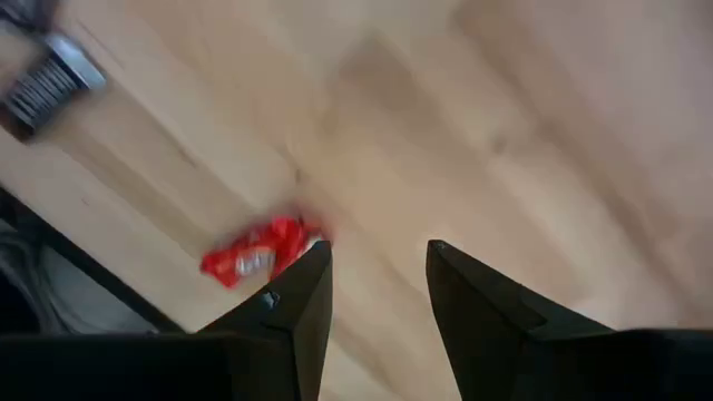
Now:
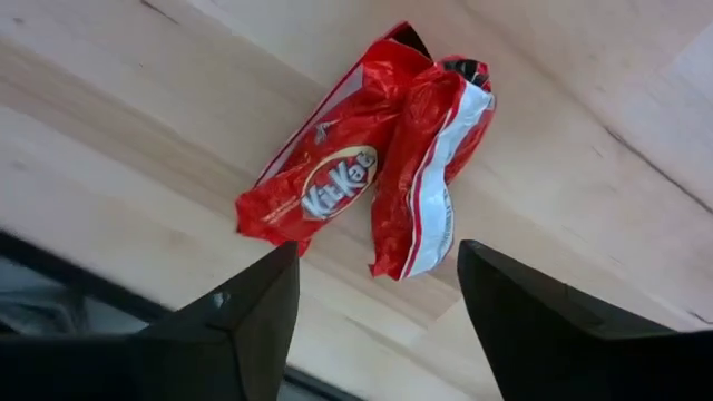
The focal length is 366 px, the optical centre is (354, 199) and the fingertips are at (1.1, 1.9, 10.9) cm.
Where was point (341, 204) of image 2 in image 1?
[254, 270]
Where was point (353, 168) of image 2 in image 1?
[263, 256]
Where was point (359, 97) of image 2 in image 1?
[271, 229]
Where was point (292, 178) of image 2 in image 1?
[234, 252]
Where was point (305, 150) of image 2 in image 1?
[243, 241]
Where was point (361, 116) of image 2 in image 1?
[270, 238]
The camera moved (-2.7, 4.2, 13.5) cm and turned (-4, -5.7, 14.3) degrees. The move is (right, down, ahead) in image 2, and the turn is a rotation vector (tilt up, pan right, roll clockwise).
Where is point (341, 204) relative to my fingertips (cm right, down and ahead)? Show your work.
Same point in image 1: (254, 270)
Lens distortion: small
Without the rotation = (254, 270) rotated by (4, 5.7, -14.3) degrees = (310, 260)
Parallax in y = 260 − 204 = 56 px
Pixels from centre = 260 − 199 = 61 px
Depth = (focal length × move down − pixels from centre × move ahead) / parallax = (366 × 4.2 − 61 × 13.5) / 56 = (1537.2 − 823.5) / 56 = 713.7 / 56 = 12.7 cm
Right of the camera = (x − centre x) × depth / focal length = (341 − 354) × 12.7 / 366 = -0.5 cm
Down from the camera = (y − centre y) × depth / focal length = (204 − 199) × 12.7 / 366 = 0.2 cm
From the fingertips = (right, down, depth) − fingertips = (-0.5, 0.2, 12.7) − (1.1, 1.9, 10.9) = (-1.6, -1.7, 1.8) cm
Between the fingers? no
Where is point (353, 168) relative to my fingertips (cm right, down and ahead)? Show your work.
Same point in image 1: (263, 256)
Lens distortion: small
Without the rotation = (263, 256) rotated by (4, 5.7, -14.3) degrees = (314, 245)
Parallax in y = 245 − 168 = 77 px
Pixels from centre = 245 − 199 = 46 px
Depth = (focal length × move down − pixels from centre × move ahead) / parallax = (366 × 4.2 − 46 × 13.5) / 77 = (1537.2 − 621) / 77 = 916.2 / 77 = 11.9 cm
Right of the camera = (x − centre x) × depth / focal length = (353 − 354) × 11.9 / 366 = 0.0 cm
Down from the camera = (y − centre y) × depth / focal length = (168 − 199) × 11.9 / 366 = -1.0 cm
From the fingertips = (right, down, depth) − fingertips = (0.0, -1.0, 11.9) − (1.1, 1.9, 10.9) = (-1.1, -2.9, 1.0) cm
Between the fingers? no
